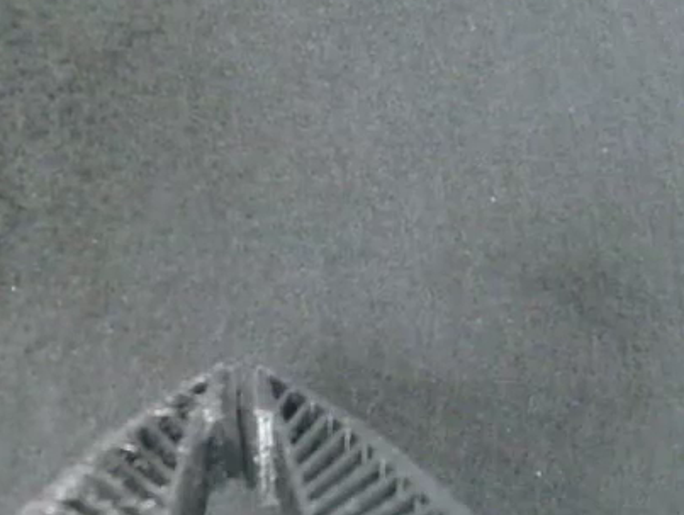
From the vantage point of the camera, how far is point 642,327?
0.202m

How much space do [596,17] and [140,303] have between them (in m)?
0.158

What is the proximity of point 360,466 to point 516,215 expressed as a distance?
0.371ft

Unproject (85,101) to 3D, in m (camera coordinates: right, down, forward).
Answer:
(-0.061, -0.037, 0.183)

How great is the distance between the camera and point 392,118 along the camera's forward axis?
0.203 meters

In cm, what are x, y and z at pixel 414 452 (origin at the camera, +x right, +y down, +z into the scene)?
(1.7, 4.5, 17.5)

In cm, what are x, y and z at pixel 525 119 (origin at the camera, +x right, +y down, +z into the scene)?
(5.0, -3.8, 21.4)

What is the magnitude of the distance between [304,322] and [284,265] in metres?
0.014

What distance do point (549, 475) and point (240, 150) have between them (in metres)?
0.108

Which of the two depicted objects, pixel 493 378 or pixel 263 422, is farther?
pixel 493 378

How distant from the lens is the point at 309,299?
18.0cm

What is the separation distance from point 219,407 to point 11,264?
0.071 meters

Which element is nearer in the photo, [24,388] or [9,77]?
[24,388]

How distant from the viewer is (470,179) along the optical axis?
20.3cm

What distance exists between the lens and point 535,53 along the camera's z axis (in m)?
0.223

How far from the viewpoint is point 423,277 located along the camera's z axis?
190mm

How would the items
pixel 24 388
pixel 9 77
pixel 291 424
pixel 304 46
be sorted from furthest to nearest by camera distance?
pixel 304 46 → pixel 9 77 → pixel 24 388 → pixel 291 424

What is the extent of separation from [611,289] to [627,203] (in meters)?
0.027

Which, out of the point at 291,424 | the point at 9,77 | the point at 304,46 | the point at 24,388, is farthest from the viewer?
the point at 304,46

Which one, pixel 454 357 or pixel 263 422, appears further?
pixel 454 357

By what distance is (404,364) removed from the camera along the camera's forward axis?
18.1 centimetres

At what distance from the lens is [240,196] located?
0.606 feet

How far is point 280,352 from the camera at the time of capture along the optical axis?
0.571 ft
